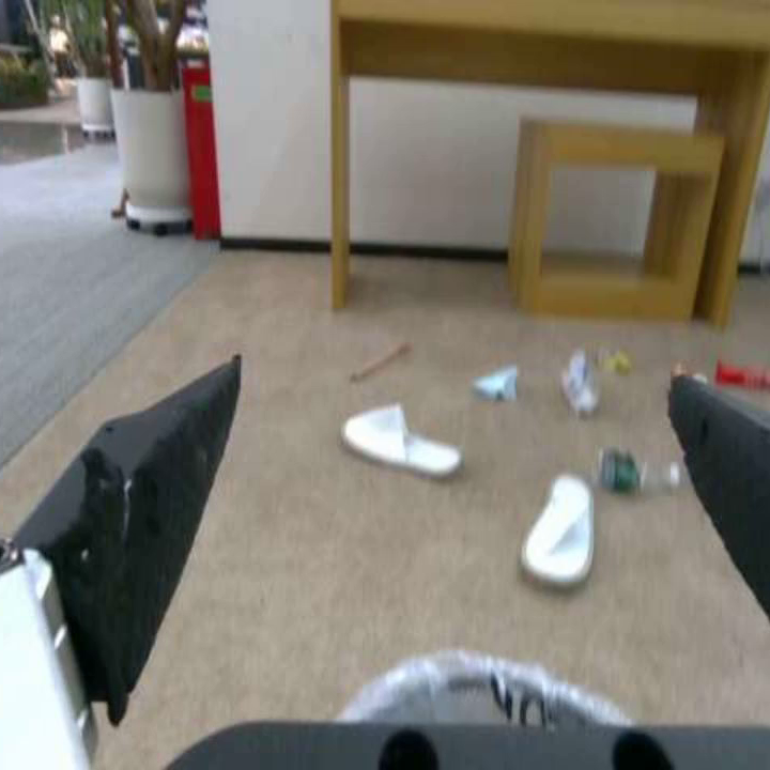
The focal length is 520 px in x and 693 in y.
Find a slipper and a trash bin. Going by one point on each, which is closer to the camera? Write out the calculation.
Slipper: at (376, 434), depth ≈ 101.8 cm
Trash bin: at (195, 73), depth ≈ 205.9 cm
Depths: 101.8 < 205.9
Closer to the camera: slipper
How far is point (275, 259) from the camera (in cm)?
208.0
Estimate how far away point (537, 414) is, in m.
1.189
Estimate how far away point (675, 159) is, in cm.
157.6
